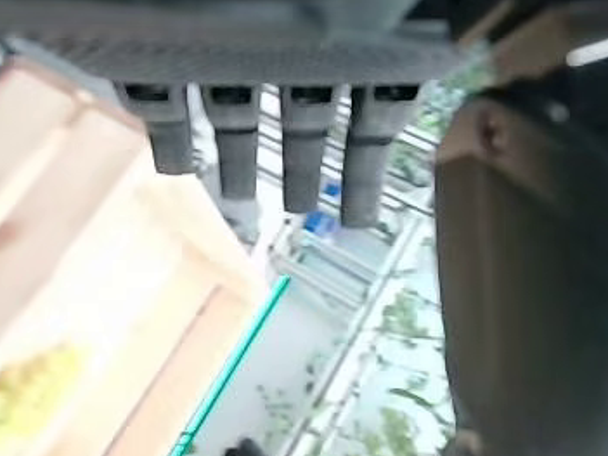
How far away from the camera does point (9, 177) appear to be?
0.317 meters

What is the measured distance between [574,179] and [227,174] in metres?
0.106

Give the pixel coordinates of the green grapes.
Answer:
[11,397]

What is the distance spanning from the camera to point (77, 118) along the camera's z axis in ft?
1.078

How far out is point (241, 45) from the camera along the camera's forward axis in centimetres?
7.0

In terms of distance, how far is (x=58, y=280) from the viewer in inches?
11.67

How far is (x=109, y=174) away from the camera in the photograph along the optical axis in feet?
1.027

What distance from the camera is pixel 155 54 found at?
0.236 feet

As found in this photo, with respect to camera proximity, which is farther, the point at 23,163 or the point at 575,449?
the point at 23,163

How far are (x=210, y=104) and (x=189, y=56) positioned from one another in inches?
1.84

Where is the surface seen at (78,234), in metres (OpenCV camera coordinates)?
(-0.131, 0.004, 0.301)

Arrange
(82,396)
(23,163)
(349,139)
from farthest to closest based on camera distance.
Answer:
(82,396) > (23,163) > (349,139)

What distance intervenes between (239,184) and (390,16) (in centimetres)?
9.5

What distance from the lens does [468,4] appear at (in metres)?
0.063

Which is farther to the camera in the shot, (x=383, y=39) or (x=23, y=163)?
(x=23, y=163)

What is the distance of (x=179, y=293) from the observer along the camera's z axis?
2.267 feet

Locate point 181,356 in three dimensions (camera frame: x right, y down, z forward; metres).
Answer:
(-0.158, 0.164, 0.666)

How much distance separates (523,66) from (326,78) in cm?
2.7
